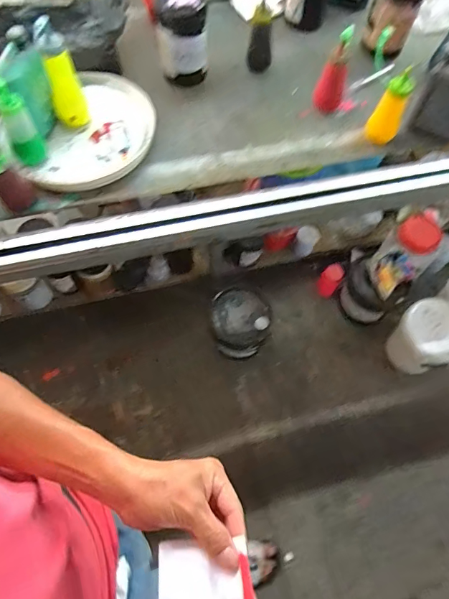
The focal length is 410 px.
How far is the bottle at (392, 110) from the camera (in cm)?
81.8
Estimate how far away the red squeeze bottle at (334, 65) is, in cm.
86.3
